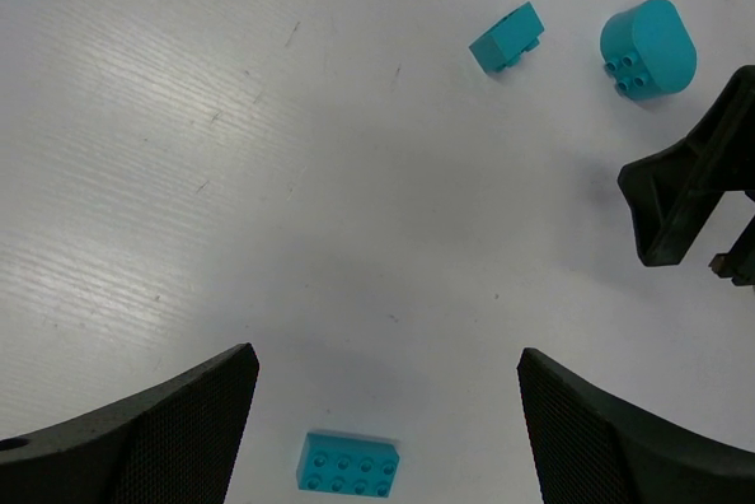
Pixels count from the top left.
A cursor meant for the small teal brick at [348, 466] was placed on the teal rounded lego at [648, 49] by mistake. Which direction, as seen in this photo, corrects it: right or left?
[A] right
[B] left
B
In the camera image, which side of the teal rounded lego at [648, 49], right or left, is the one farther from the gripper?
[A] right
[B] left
A
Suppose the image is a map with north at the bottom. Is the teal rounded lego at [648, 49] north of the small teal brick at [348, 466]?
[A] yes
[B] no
B
